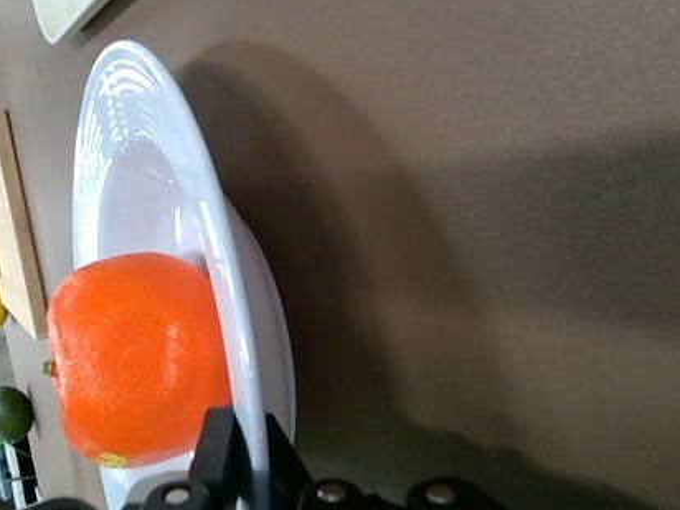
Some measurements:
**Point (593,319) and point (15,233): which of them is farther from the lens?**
point (15,233)

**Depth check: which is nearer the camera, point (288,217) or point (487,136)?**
point (487,136)

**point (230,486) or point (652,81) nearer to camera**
point (652,81)

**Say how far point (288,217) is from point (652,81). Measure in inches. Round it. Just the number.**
5

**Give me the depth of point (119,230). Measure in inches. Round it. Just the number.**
10

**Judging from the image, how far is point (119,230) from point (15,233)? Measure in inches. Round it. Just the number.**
18

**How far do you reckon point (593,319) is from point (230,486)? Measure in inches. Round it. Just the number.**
3

